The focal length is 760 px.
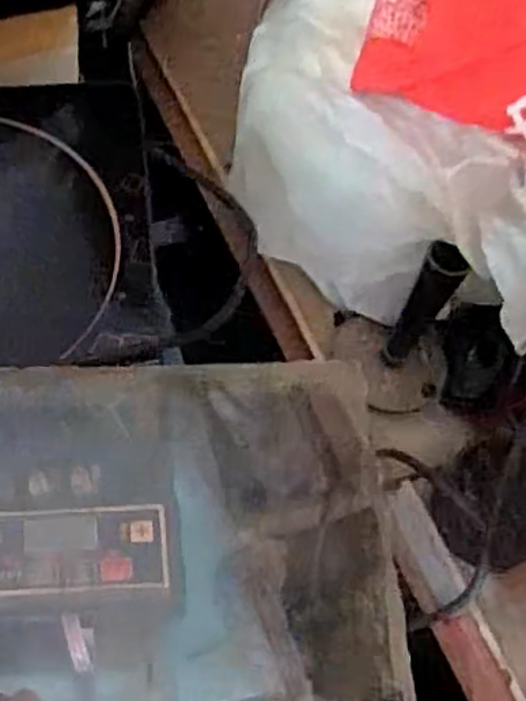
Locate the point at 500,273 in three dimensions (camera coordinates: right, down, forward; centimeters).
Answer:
(12.8, -3.8, 46.0)

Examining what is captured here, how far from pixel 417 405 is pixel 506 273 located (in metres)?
0.139

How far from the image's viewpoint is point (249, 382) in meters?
0.387

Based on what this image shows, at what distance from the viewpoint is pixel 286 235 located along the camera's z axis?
539mm

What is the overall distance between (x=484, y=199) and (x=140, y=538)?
0.258 metres

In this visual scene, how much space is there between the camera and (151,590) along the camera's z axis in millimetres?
327

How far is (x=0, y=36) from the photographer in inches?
24.55

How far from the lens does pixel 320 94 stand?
478 millimetres

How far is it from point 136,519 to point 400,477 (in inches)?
9.11

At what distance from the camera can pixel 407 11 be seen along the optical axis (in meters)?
0.458

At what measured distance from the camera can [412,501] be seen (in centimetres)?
51.1

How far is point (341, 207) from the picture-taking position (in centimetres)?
48.8

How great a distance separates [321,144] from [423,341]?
167mm

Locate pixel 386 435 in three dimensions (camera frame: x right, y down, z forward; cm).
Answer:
(8.6, 6.4, 55.8)

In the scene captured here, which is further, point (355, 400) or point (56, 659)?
point (355, 400)

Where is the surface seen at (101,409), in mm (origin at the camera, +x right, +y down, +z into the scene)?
(-83, 31, 382)

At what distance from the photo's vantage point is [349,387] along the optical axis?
0.387 m

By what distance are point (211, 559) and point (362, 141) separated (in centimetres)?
24.2

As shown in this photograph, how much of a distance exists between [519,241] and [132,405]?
0.224 meters
